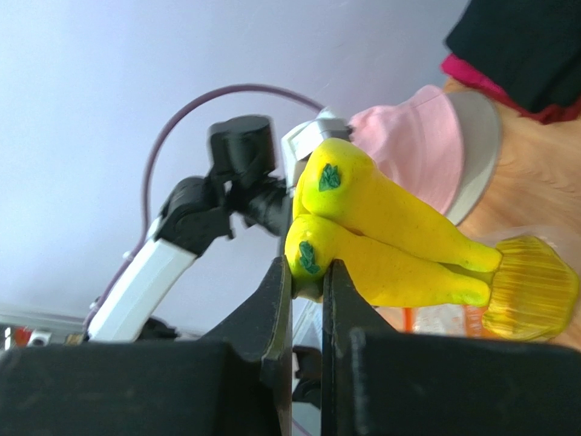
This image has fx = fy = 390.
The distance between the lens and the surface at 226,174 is 41.6 cm.
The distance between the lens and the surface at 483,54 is 54.7 cm.
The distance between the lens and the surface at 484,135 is 54.1 cm.
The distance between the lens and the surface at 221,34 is 65.4 cm.
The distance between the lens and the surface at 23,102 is 66.3 cm.
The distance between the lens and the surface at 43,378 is 3.3 cm.
